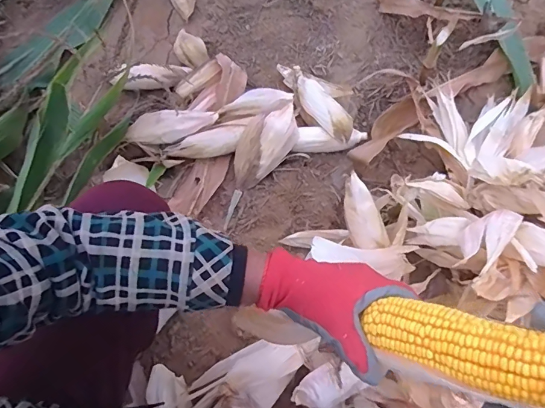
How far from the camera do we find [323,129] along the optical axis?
0.86 metres

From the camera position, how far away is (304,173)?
35.20 inches

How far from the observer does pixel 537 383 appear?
260 millimetres

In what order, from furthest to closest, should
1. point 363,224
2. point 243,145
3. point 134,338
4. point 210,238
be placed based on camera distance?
point 243,145
point 363,224
point 134,338
point 210,238

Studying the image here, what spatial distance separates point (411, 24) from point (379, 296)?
3.067 ft

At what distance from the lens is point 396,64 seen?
102.9 cm

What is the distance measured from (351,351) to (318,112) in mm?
607

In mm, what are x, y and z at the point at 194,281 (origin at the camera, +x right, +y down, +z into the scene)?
(-68, 68, 360)

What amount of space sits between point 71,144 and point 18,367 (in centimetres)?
46.3

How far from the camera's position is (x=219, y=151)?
0.89 metres

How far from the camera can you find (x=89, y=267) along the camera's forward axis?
34.7cm

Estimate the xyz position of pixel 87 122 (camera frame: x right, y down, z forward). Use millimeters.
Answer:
(-340, -150, 762)

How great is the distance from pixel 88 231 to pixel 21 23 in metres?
1.03

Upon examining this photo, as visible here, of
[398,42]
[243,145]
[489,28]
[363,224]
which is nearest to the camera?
[363,224]

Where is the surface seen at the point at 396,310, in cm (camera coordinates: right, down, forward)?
(10.1, 8.7, 33.9)

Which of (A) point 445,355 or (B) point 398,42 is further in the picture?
(B) point 398,42

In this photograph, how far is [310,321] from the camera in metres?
0.36

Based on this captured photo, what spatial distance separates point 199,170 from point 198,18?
444 millimetres

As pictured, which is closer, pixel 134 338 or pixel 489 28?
pixel 134 338

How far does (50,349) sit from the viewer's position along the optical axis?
1.472 ft

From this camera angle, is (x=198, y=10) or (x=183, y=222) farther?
(x=198, y=10)

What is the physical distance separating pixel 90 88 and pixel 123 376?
56.4 cm

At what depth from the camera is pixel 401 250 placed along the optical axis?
71.9 centimetres
